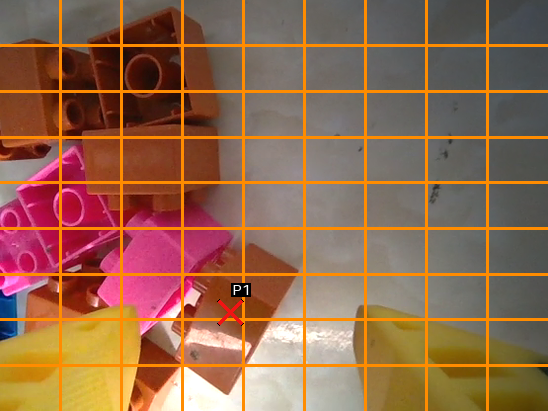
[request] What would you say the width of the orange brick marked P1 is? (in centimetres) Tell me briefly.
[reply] Around 2.1 centimetres across.
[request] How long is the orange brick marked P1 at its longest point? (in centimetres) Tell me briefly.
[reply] Roughly 4.3 centimetres at its longest.
